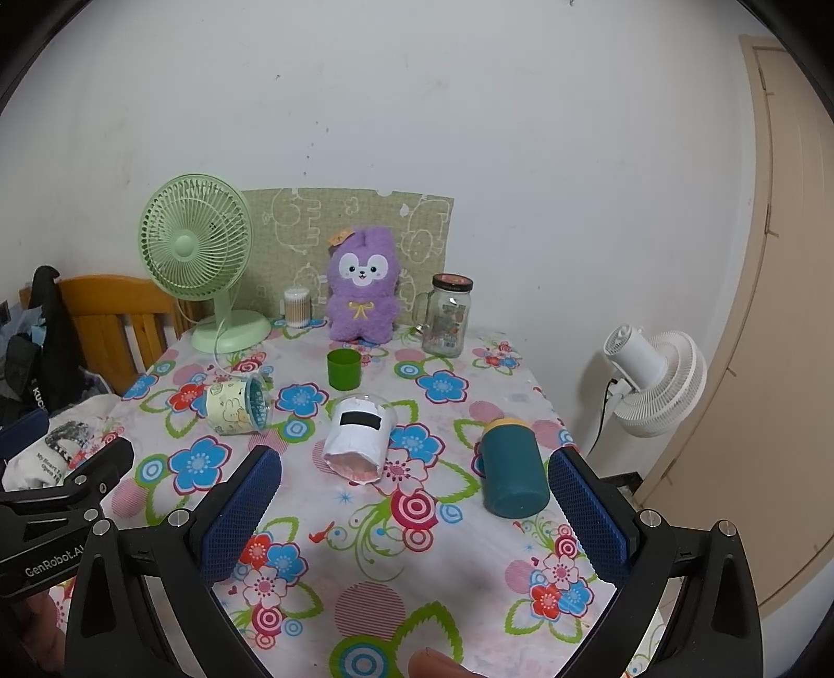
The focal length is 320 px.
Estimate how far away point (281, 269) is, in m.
0.630
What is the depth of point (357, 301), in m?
0.572
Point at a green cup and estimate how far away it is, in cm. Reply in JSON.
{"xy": [344, 369], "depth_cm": 45.3}
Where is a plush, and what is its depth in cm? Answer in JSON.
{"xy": [364, 287], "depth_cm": 56.7}
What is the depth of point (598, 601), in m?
0.201
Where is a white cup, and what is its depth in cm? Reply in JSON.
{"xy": [360, 436], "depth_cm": 30.6}
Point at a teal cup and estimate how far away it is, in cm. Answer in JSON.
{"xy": [514, 467], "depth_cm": 29.8}
